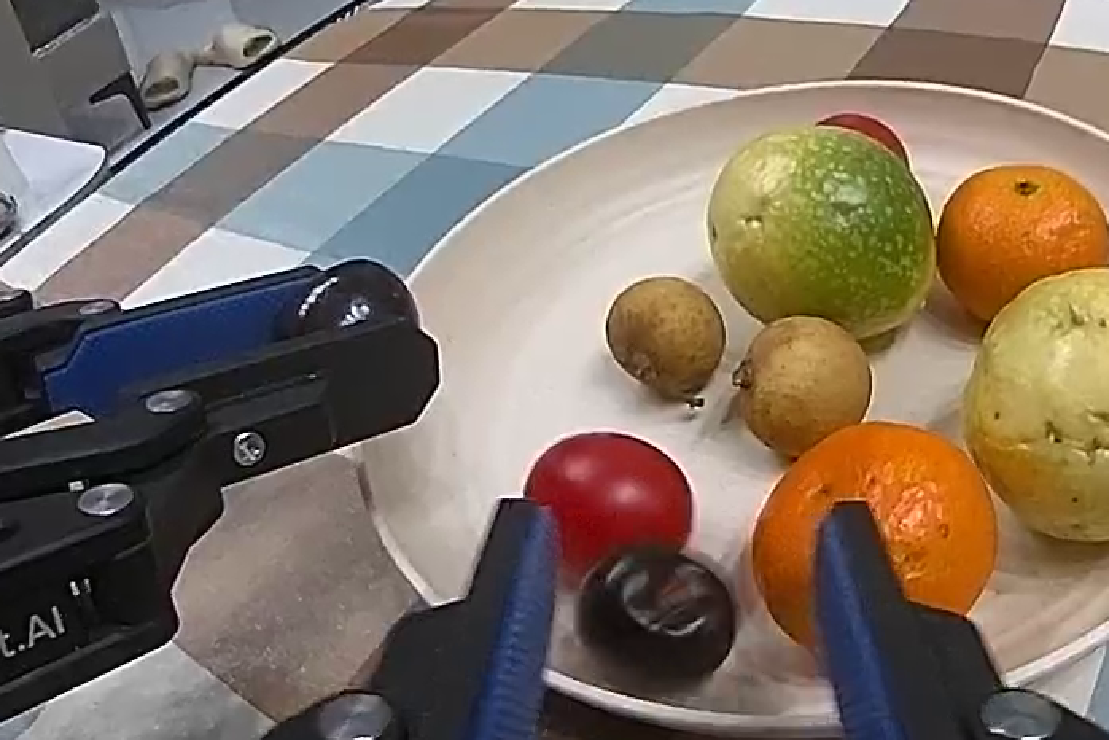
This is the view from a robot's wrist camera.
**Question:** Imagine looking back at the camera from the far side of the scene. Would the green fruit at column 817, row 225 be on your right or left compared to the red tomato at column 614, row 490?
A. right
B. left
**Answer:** B

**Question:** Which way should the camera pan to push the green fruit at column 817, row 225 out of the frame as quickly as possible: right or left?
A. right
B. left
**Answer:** B

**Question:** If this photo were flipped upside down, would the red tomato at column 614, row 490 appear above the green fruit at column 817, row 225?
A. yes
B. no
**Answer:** A

